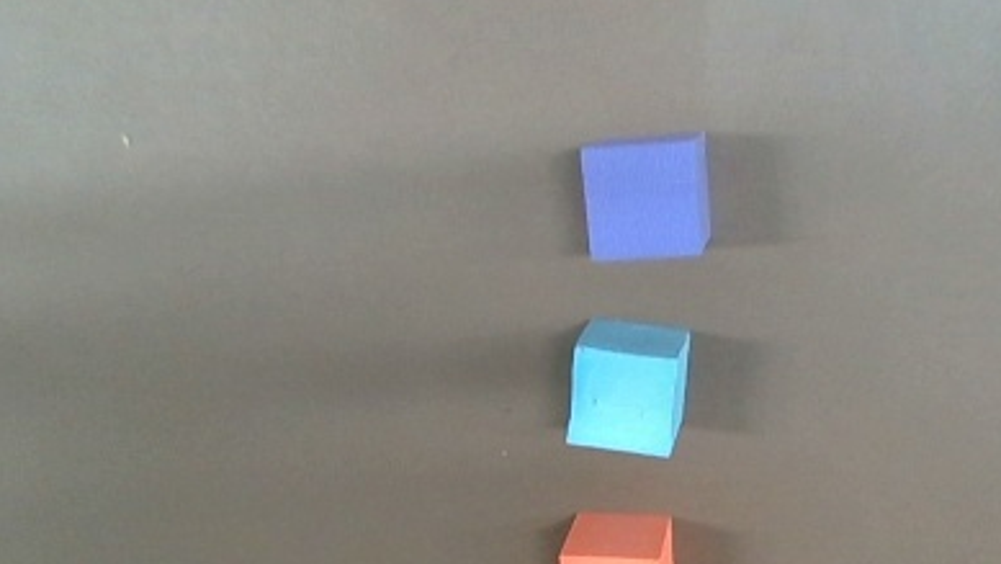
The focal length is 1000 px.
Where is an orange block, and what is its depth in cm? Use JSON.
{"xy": [616, 557], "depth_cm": 60.3}
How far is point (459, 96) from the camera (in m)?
0.583
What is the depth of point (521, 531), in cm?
67.1
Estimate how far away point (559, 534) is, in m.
0.666
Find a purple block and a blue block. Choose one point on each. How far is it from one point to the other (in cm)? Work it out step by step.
Purple block: at (644, 184), depth ≈ 52.5 cm
Blue block: at (626, 364), depth ≈ 55.6 cm
Offset across the image ≈ 9.5 cm
Depth offset = 55.6 − 52.5 = 3.1 cm
Distance = √(offset across the image² + depth offset²) = √(9.5² + 3.1²) = 10.0 cm
